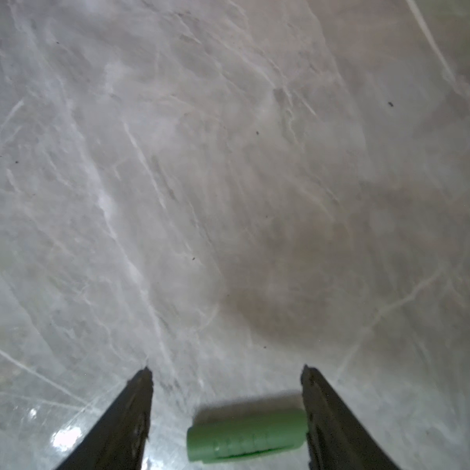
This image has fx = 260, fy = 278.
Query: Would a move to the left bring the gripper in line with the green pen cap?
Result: no
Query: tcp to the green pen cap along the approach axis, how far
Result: 8mm
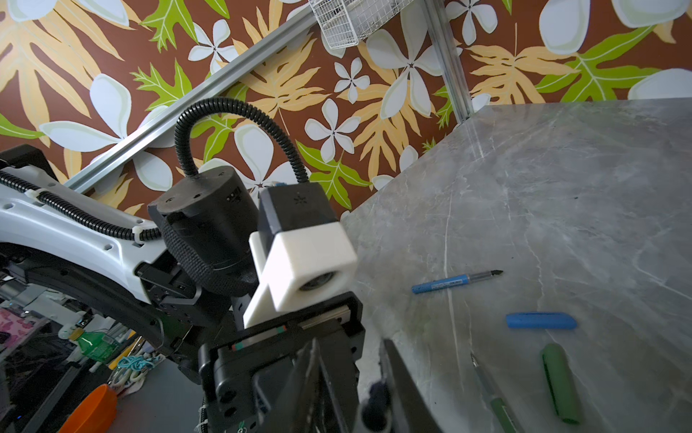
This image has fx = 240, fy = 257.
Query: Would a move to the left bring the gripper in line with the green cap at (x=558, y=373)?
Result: no
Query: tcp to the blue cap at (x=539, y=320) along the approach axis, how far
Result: 115mm
